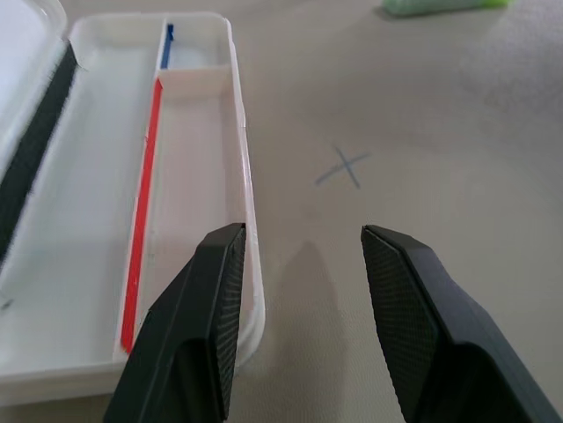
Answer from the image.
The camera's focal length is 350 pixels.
(1) quick q: the pen-drawn cross at [342, 166] farther from cam than the point at [118, 248]? (yes/no)
Solution: Yes.
(2) quick q: the point at [179, 55] farther from cam than the point at [97, 181]? (yes/no)
Solution: Yes.
(3) quick q: the point at [226, 82] farther from cam than the point at [444, 310]? (yes/no)
Solution: Yes.
(4) Tell me how far into the scene the point at [293, 128] sits, measured from the camera. No need to be exact. Answer in a sentence.
Solution: That's 165mm.
(5) Please report the distance between the lens and the point at [79, 33]. No need to be exact. Tell me briefly.
Solution: Close to 178mm.
(6) How far is the point at [118, 248] located from the point at [293, 128]? No need to be exact. Answer in a sentence.
Solution: I'd say 92mm.
